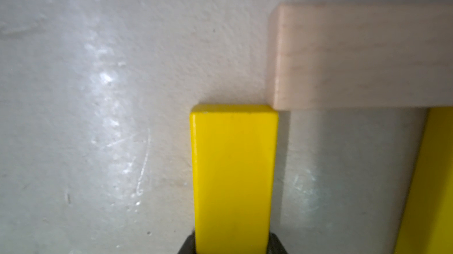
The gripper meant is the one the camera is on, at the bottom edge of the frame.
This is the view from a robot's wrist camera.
| TCP to the crosswise wooden bar at pixel column 392, row 57 along tool axis | 0.2 inches. |
| end-effector offset to the gripped yellow bar at pixel column 232, row 170 | Left: 0.0 inches; up: 1.9 inches; back: 0.2 inches. |
| lateral correction for the crosswise wooden bar at pixel column 392, row 57 | Right: 2.0 inches. |
